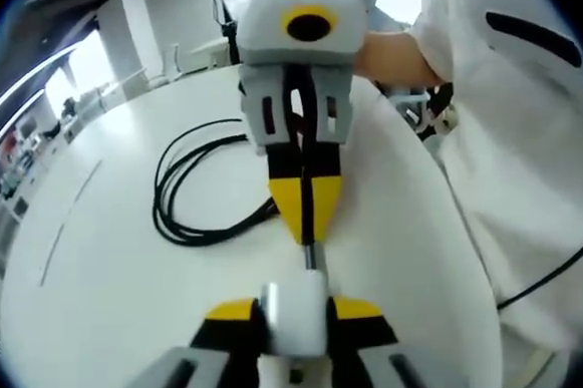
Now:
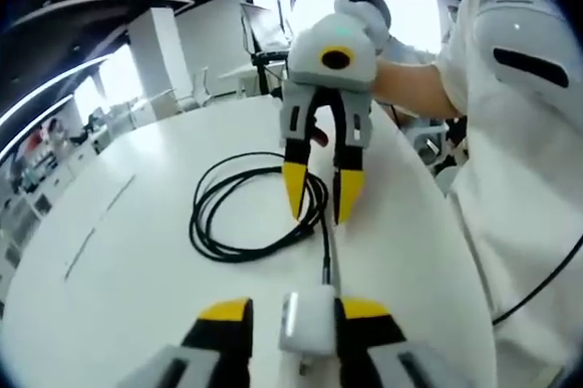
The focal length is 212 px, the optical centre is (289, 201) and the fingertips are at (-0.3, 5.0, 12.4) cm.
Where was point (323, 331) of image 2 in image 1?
[312, 330]
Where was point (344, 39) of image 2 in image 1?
out of view
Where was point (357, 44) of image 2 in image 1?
[339, 3]
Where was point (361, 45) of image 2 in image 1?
[345, 4]
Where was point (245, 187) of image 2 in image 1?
[208, 160]
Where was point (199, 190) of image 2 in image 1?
[160, 169]
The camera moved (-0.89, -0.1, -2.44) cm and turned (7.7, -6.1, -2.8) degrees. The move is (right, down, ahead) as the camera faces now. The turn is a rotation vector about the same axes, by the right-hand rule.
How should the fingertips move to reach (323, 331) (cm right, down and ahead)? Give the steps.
In image 1: (312, 330)
Lens distortion: significant, but it mostly cancels in the depth
With the camera's turn undone = (312, 330) rotated by (-7.7, 6.1, 2.8) degrees = (331, 377)
Parallax in y = 377 − 331 = 46 px
Pixels from centre = 377 − 201 = 176 px
Depth = (focal length × move down − pixels from centre × move ahead) / parallax = (212 × (-0.1) − 176 × (-2.44)) / 46 = (-21.2 − (-429.44)) / 46 = 408.24 / 46 = 8.9 cm
Right of the camera ≈ 1.7 cm
Down from the camera ≈ 6.4 cm
Offset = (right, down, depth) − fingertips = (1.7, 6.4, 8.9) − (-0.3, 5.0, 12.4) = (2.0, 1.4, -3.5) cm
Between the fingers? maybe
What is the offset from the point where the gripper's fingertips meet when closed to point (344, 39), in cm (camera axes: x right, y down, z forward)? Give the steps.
In image 1: out of view, so can't triangulate
Depth ≈ 13.0 cm
Right of the camera ≈ 4.5 cm
Down from the camera ≈ -13.1 cm
Offset = (right, down, depth) − fingertips = (4.5, -13.1, 13.0) − (-0.3, 5.0, 12.4) = (4.8, -18.1, 0.6) cm
Between the fingers? no
